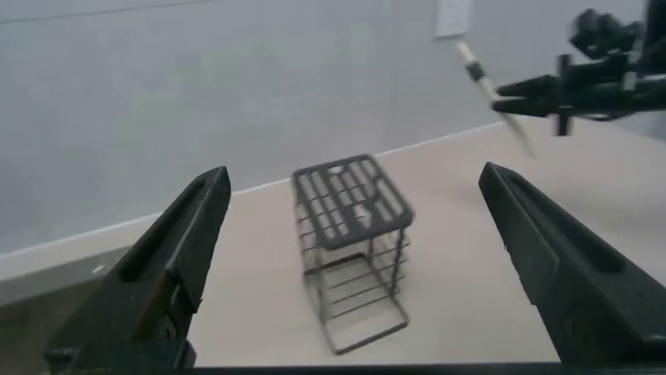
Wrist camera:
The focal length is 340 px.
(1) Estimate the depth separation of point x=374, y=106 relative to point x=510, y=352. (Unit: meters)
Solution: About 0.387 m further away.
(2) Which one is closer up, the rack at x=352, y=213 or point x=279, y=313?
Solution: the rack at x=352, y=213
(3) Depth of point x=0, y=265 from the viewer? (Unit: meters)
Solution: Depth: 0.627 m.
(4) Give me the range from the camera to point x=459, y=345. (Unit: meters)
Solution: Roughly 0.460 m from the viewpoint.
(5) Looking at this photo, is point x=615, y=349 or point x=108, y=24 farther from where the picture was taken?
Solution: The farther one is point x=108, y=24.
